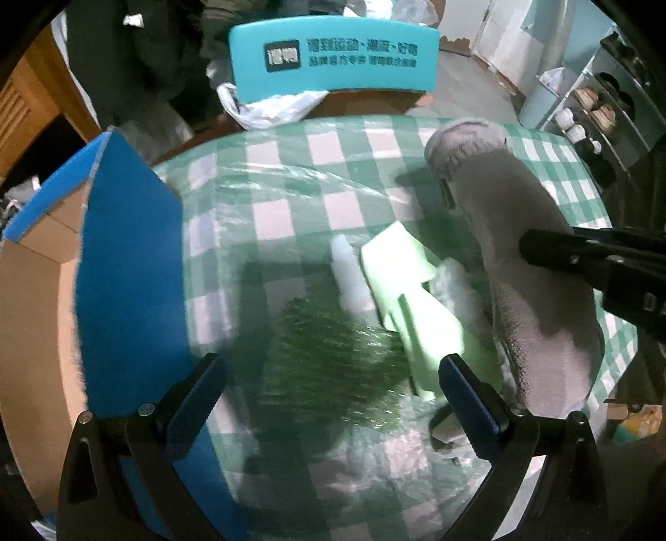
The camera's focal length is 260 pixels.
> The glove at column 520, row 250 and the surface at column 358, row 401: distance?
14.4 centimeters
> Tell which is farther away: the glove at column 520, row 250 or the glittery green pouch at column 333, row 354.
the glittery green pouch
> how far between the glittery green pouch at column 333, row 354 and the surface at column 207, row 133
66.3 centimeters
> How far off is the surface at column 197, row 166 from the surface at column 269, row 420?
22.7 centimeters
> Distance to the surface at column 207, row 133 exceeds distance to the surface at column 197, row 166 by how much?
33.8 centimeters
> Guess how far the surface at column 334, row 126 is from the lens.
22.1 centimeters
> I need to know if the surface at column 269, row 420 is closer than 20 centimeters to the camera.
yes
